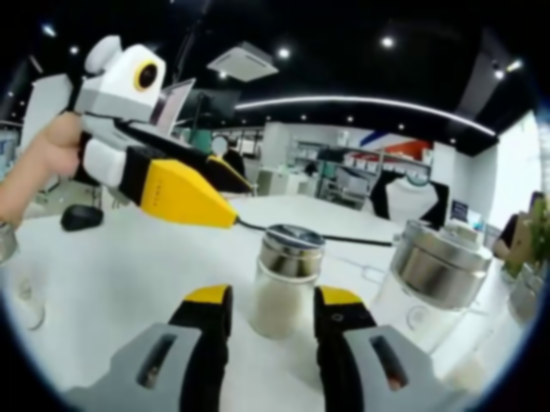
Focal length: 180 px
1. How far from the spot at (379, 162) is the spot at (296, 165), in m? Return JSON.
{"value_m": 2.44}
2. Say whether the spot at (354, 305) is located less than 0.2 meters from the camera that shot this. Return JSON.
{"value": true}
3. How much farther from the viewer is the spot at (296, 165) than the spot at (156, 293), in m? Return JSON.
{"value_m": 5.21}
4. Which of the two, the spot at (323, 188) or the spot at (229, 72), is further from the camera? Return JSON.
{"value": "spot at (323, 188)"}
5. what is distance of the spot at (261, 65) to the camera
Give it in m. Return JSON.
{"value_m": 2.31}
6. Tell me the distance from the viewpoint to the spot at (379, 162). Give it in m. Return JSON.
{"value_m": 3.96}
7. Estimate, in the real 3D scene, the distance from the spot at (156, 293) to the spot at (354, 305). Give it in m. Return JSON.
{"value_m": 0.17}
